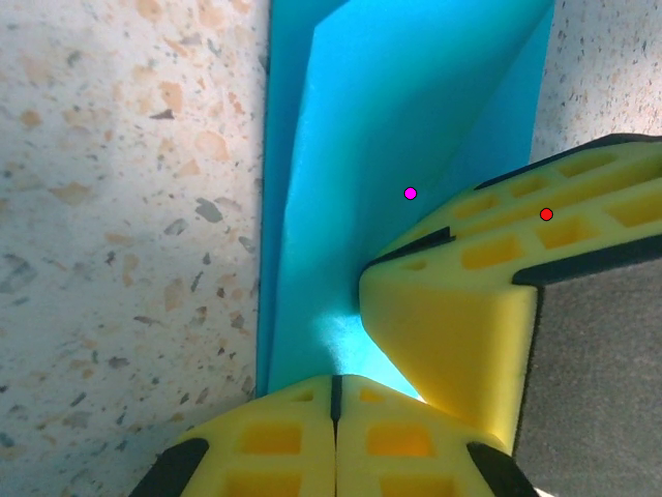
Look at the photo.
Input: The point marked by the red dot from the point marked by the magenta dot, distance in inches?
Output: 1.2 inches
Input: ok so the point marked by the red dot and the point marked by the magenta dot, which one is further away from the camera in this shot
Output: the point marked by the magenta dot
